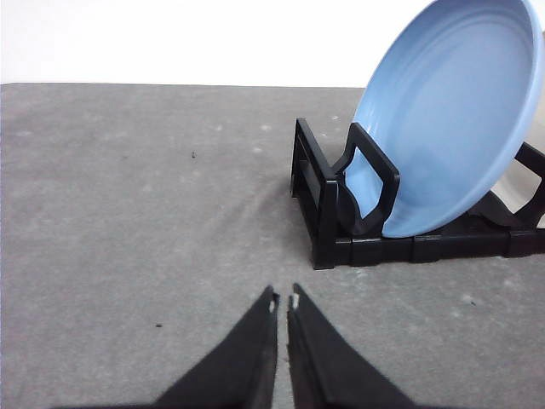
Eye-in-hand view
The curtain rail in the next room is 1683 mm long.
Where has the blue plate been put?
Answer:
The blue plate is standing in a black dish rack.
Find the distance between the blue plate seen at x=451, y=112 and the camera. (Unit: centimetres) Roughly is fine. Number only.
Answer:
30
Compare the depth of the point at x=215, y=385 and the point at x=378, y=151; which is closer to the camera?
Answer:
point at x=215, y=385
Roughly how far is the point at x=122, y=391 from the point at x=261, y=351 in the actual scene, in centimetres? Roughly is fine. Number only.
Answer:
17
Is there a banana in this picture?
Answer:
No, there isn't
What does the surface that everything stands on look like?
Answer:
Grey and speckled
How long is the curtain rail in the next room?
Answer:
1683 mm
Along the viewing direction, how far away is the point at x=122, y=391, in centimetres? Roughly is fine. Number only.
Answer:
21
